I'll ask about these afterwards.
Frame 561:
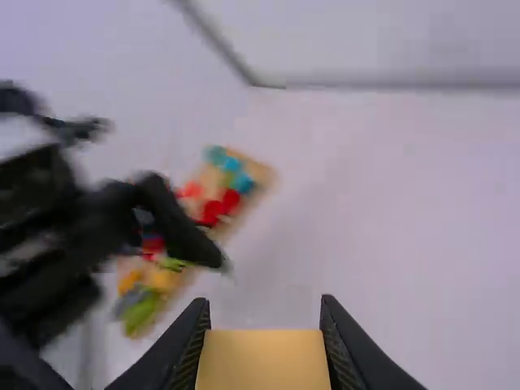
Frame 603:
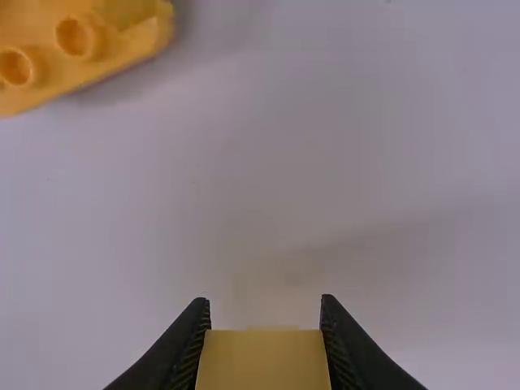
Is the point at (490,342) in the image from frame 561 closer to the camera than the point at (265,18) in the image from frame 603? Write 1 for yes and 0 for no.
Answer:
0
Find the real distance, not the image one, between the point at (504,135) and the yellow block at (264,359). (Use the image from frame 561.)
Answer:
about 33.6 cm
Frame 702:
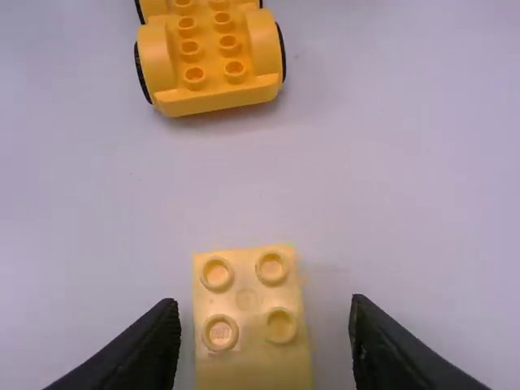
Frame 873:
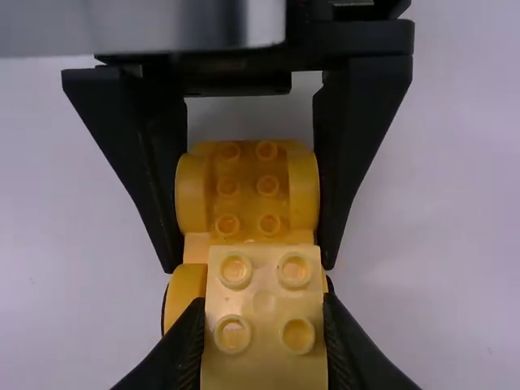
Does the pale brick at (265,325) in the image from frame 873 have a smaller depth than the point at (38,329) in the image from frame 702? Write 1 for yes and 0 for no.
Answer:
1
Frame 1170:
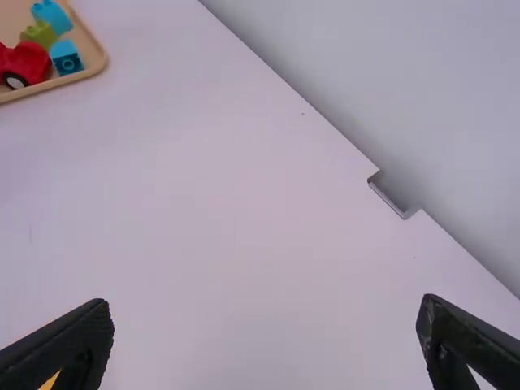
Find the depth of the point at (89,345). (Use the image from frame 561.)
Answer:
about 60.4 cm
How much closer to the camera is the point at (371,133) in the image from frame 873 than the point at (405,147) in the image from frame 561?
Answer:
27.7 cm
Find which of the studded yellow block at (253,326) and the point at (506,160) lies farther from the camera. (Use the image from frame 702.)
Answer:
the point at (506,160)
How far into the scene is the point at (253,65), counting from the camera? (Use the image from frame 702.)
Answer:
about 12.8 cm
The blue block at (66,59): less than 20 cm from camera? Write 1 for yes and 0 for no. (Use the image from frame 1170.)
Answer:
0
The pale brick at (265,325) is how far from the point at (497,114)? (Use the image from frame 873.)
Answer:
about 16.8 cm
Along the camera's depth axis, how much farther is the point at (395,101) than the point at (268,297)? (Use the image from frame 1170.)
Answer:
about 6.6 cm
